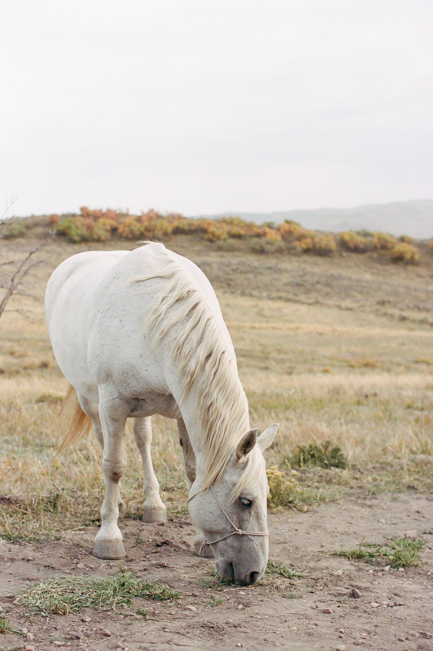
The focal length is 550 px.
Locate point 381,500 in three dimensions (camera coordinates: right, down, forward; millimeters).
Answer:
(1706, 1815, 5703)

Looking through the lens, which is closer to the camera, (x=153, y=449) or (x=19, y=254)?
(x=153, y=449)

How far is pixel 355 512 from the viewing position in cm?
534

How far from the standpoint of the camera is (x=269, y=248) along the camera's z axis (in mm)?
48531

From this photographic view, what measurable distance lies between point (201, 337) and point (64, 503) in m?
2.54

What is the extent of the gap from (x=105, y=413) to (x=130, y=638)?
1.53 meters

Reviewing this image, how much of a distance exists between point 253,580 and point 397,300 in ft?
130

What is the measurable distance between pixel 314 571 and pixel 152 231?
44.8m

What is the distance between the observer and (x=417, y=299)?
4075cm

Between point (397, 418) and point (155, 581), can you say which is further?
point (397, 418)

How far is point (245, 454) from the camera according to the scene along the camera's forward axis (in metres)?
3.13

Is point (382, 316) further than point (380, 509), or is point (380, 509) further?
point (382, 316)

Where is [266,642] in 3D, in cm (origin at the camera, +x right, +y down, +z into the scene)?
(27, 169, 293)

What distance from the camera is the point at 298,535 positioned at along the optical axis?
4707mm

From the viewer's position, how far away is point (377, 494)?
5879 mm

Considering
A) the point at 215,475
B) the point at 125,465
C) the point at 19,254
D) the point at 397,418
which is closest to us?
the point at 215,475

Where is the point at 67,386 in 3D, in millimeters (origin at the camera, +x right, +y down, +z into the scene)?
(-3393, 1383, 12547)

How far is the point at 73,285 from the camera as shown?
510 centimetres

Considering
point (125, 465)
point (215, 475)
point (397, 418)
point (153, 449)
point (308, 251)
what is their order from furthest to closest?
point (308, 251)
point (397, 418)
point (153, 449)
point (125, 465)
point (215, 475)

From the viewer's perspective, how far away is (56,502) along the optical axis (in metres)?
4.94

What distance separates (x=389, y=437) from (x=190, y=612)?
5.39 m

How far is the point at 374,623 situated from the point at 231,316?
2973cm

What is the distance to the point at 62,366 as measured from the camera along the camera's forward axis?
5125 mm
